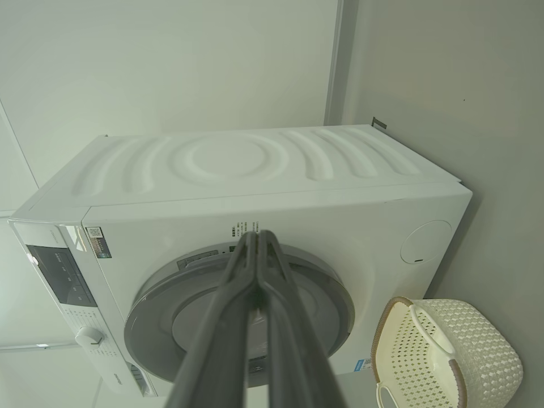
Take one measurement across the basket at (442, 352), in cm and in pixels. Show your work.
True span: about 30.0 cm
Endpoints: (372, 352), (515, 352)
Span in pixels = 515 - 372 = 143 px
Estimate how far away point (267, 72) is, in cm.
95.5
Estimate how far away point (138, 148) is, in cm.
64.9
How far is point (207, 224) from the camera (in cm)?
46.1
